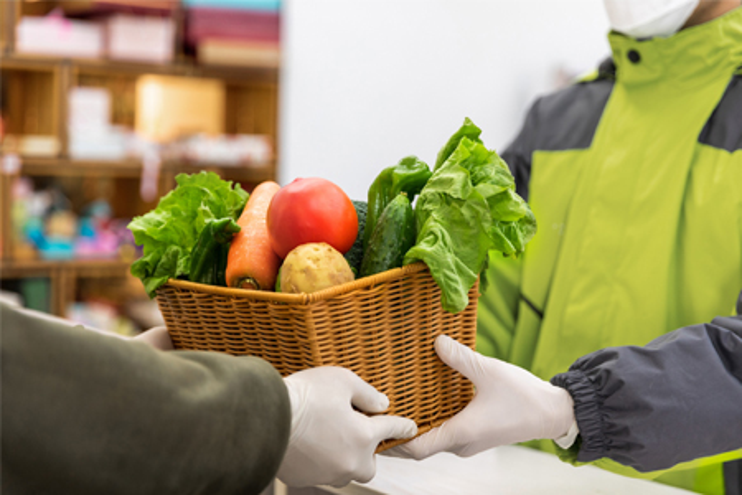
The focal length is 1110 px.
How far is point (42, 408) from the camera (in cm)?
89.3
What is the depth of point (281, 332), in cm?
105.0
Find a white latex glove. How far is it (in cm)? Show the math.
Pixel: (493, 408)
Edge pixels: (385, 452), (569, 395)
Apparent span = √((569 - 385)² + (452 - 395)²) = 193 px
Actual span ≈ 20.2 cm
Distance = focal length × actual span / apparent span = 1110 × 20.2 / 193 = 116.2 cm
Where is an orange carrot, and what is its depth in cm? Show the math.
Pixel: (254, 245)
Edge pixels: (248, 287), (261, 183)
Apparent span = √((261 - 248)² + (287 - 183)²) = 105 px
Actual span ≈ 10.4 cm
Distance = focal length × actual span / apparent span = 1110 × 10.4 / 105 = 109.9 cm
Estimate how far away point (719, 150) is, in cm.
137.1
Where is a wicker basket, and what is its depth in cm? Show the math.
Pixel: (338, 335)
Edge pixels: (157, 299), (474, 345)
Apparent span = √((474 - 157)² + (345 - 299)²) = 320 px
Actual span ≈ 31.1 cm
Distance = focal length × actual span / apparent span = 1110 × 31.1 / 320 = 107.9 cm
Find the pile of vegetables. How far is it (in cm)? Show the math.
Pixel: (340, 225)
Edge pixels: (142, 245), (528, 208)
Apparent span = √((528 - 142)² + (245 - 208)²) = 388 px
Actual span ≈ 38.6 cm
Distance = focal length × actual span / apparent span = 1110 × 38.6 / 388 = 110.4 cm
